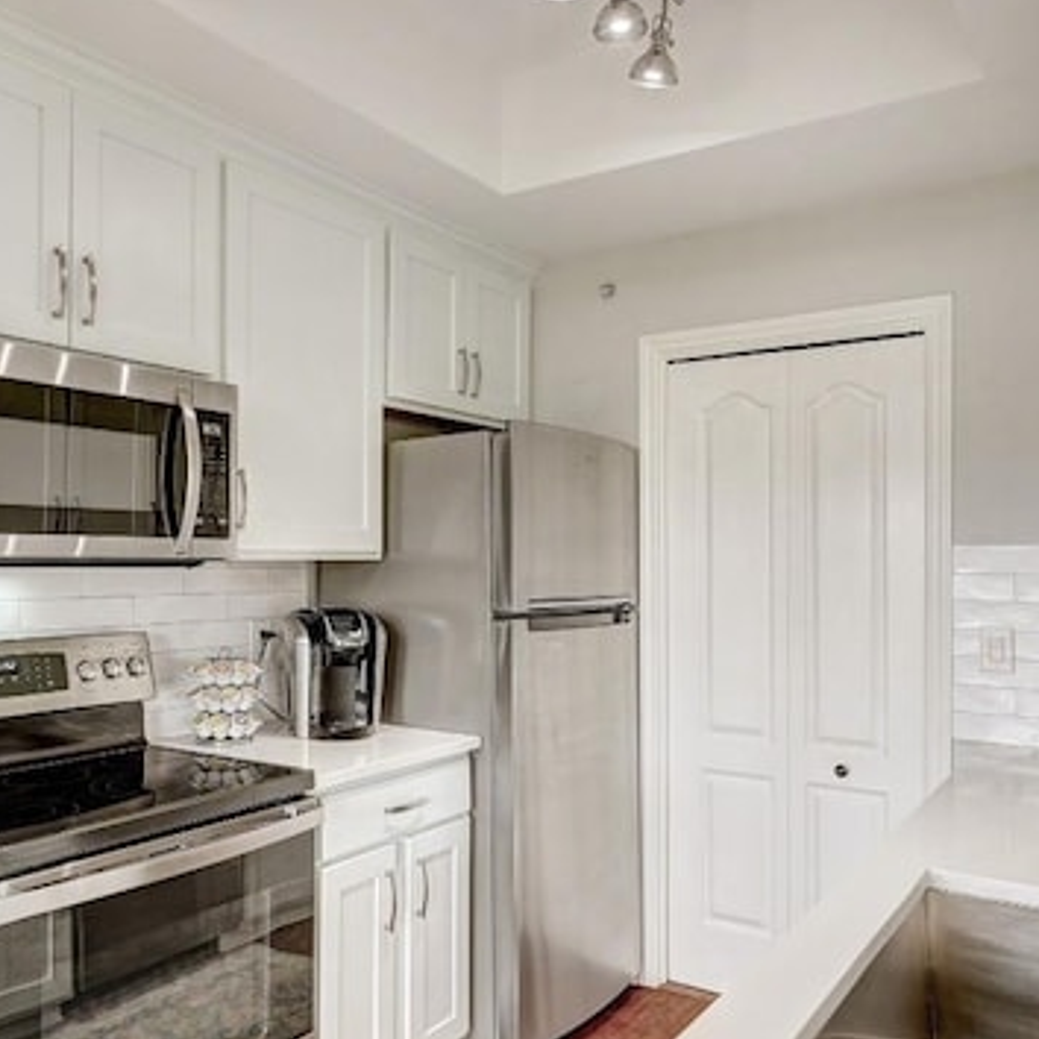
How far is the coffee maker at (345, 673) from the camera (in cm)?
263.1
